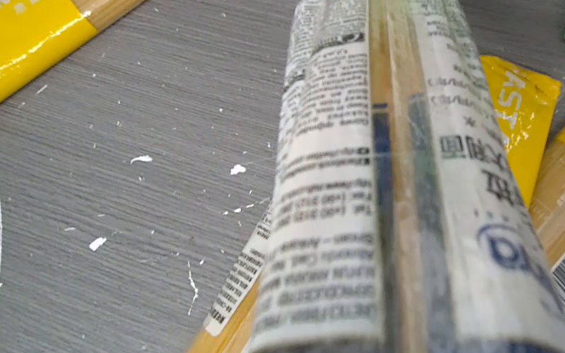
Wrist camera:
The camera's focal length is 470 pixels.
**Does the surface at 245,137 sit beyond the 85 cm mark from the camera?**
no

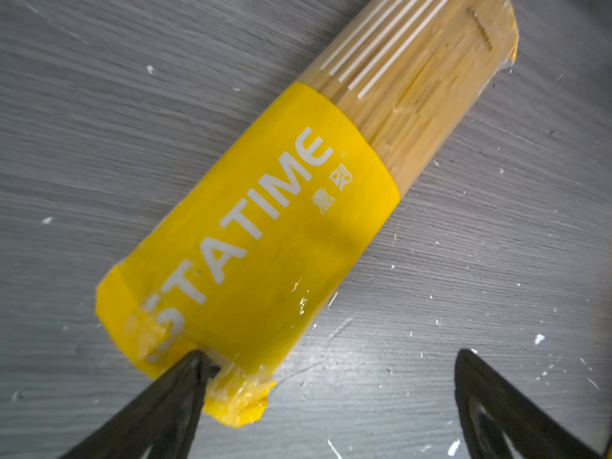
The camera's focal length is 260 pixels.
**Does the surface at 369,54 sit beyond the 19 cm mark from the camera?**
no

